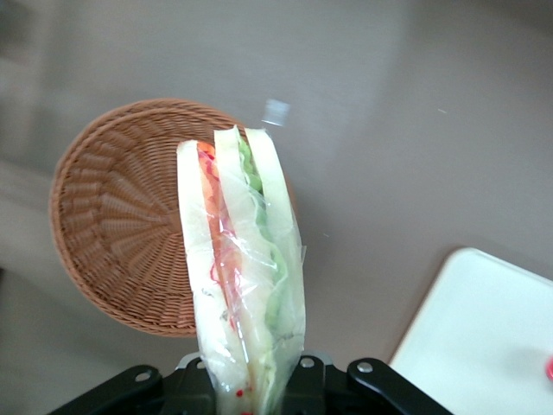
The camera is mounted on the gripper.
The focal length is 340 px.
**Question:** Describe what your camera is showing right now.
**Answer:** A sandwich in clear wrapping is at your black gripper, above a grey surface with a round brown wicker basket and part of a white object with rounded corners at the right.

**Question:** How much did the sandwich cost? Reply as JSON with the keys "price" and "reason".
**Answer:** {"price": null, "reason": "I can't tell what the sandwich cost from the image."}

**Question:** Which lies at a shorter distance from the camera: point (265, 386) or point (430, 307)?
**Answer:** Point (265, 386).

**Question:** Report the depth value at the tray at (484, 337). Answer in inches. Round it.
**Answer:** 20 in.

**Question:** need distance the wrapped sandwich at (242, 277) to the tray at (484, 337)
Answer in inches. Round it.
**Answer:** 20 in.

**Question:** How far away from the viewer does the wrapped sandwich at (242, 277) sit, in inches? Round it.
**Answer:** 5 in.

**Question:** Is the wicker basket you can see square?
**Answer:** No, the wicker basket is round.

